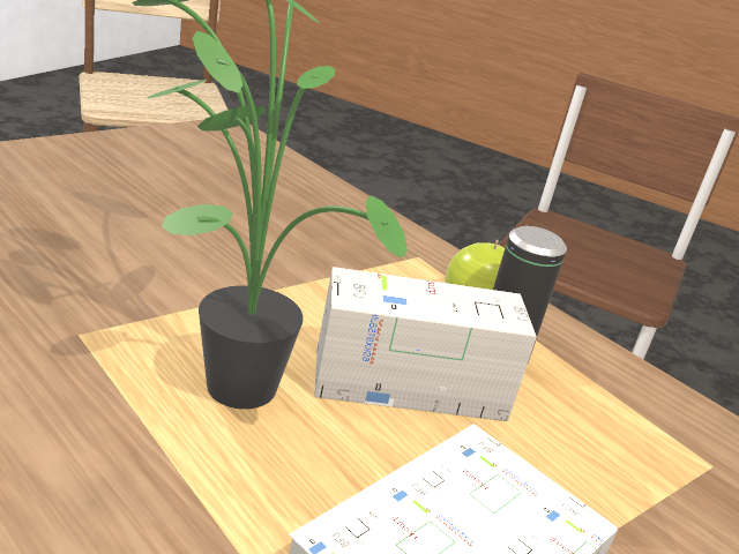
Find the distance between the box near column 422, row 345 and the camera. That's 0.658 meters.
The point at column 410, row 485 nearer to the lens than the point at column 591, row 417? Return a boolean. true
How far back from the lens is the point at column 475, row 260? It's 0.807 meters away.
Report the depth value at the point at column 467, row 454. The point at column 467, row 454 sits about 0.616 meters away.
Which is the far one, the point at column 663, row 296 or the point at column 116, row 427? The point at column 663, row 296, it's more distant.
